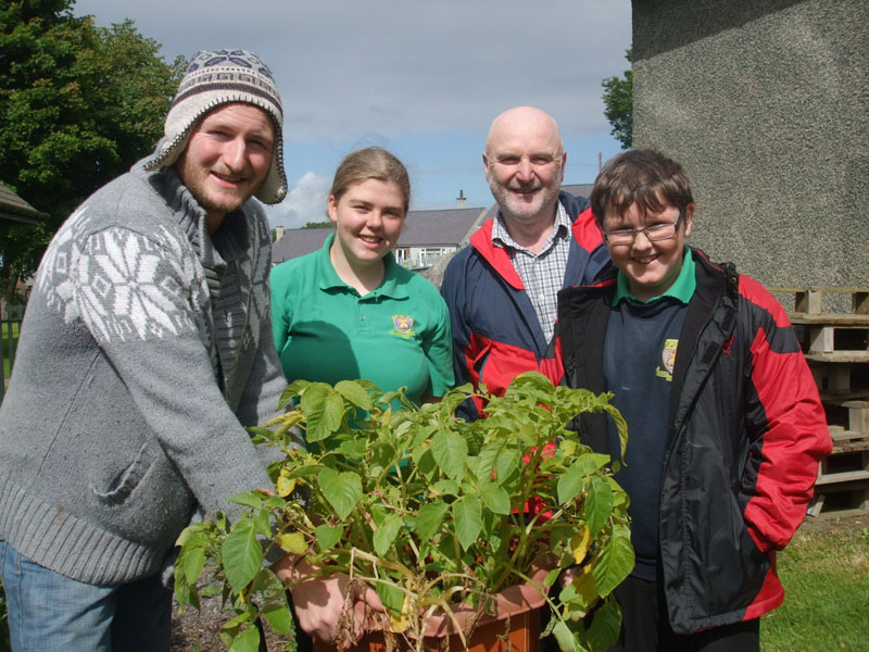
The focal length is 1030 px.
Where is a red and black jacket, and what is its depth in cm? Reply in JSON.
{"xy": [718, 441], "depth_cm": 186.8}
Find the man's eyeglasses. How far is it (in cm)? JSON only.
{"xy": [647, 232], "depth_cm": 194.5}
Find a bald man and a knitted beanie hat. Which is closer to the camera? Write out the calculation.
Bald man: at (519, 259), depth ≈ 242.6 cm
Knitted beanie hat: at (216, 92), depth ≈ 167.5 cm
Comparison: 167.5 < 242.6
Closer to the camera: knitted beanie hat
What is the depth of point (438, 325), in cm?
226.4
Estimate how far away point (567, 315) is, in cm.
208.2
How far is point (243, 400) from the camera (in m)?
1.871
